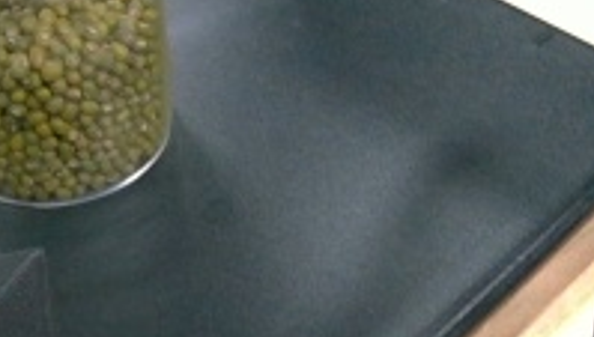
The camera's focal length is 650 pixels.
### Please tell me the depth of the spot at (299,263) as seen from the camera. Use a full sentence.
Along the camera's viewing axis, the spot at (299,263) is 16.2 cm out.

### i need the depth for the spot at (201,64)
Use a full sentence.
From the lens, the spot at (201,64) is about 21.5 cm away.

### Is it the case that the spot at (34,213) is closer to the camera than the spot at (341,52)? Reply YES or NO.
YES

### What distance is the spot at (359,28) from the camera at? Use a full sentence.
In this image, the depth of the spot at (359,28) is roughly 23.6 cm.

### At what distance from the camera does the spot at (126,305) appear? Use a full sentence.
The z-distance from the camera to the spot at (126,305) is 15.0 cm.

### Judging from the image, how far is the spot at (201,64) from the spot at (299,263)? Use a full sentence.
A straight line from the spot at (201,64) to the spot at (299,263) would be 8.5 cm long.

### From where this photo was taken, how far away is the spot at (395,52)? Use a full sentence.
The spot at (395,52) has a depth from the camera of 22.6 cm.

